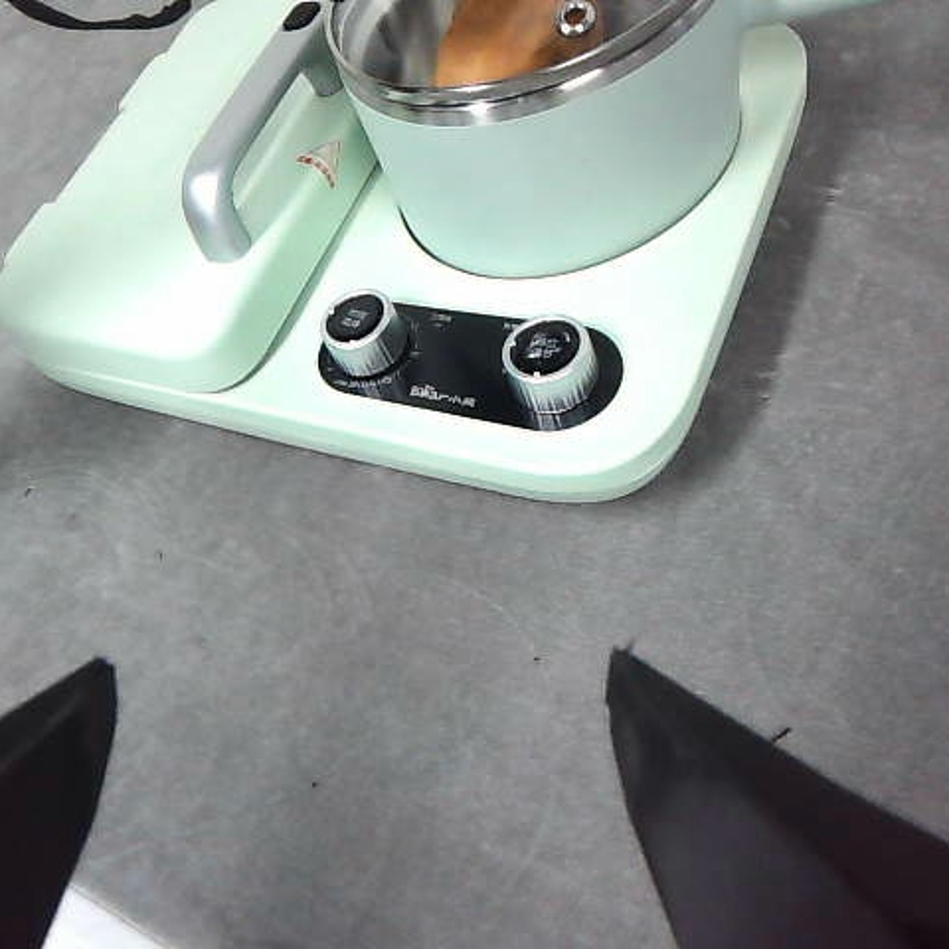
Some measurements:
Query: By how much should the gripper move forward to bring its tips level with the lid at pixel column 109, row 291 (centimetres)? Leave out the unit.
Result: 33.0
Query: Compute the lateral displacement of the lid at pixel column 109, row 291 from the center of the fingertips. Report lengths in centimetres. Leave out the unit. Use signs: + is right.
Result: -12.1
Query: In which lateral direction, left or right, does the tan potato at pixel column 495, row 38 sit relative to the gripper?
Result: right
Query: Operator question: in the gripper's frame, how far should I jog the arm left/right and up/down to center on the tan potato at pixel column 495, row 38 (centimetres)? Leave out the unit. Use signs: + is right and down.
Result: (5.0, -10.2)
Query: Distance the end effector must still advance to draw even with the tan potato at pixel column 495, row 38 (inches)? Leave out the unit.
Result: 10.6
